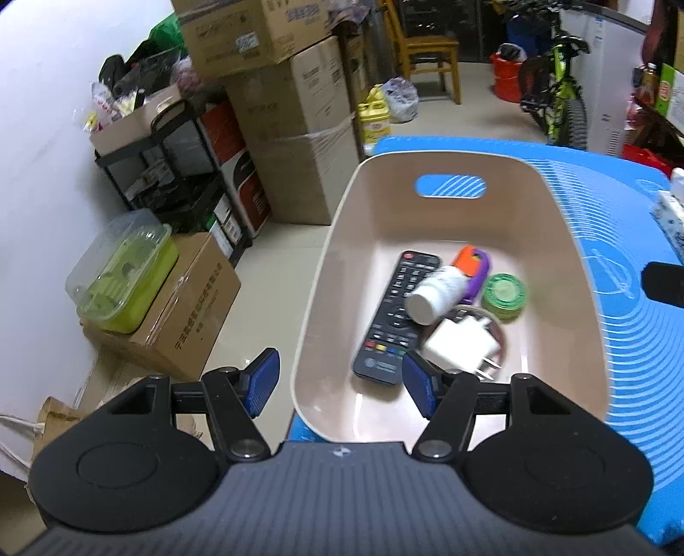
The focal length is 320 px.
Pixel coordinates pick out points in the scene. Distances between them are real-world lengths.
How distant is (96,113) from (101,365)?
79.7 cm

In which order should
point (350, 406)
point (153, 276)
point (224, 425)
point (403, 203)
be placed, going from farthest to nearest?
point (153, 276) > point (403, 203) > point (350, 406) > point (224, 425)

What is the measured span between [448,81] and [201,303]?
2307mm

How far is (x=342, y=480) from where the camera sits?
50mm

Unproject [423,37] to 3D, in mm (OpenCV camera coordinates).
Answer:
(530, -1616, 1624)

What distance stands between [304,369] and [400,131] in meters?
1.66

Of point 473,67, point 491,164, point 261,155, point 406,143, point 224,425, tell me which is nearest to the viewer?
point 224,425

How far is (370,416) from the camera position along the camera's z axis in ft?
0.88

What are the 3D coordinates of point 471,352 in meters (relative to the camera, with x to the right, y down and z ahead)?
(0.102, 0.057, 0.235)

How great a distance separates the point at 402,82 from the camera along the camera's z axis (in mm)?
1555

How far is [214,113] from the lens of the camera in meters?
0.85

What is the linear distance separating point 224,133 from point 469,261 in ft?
2.95

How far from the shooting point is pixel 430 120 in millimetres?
1625

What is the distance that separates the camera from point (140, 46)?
718 millimetres

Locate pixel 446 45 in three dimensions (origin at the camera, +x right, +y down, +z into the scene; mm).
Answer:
(617, -1412, 1462)

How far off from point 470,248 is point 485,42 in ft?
10.29

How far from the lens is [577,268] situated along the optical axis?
199mm

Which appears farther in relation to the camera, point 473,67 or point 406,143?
point 473,67

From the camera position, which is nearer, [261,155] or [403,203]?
[403,203]

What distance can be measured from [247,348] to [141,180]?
2.242ft

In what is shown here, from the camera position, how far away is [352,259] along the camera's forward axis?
31.1 centimetres

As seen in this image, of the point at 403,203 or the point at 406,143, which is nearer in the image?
the point at 403,203

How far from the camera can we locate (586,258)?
1.089 ft
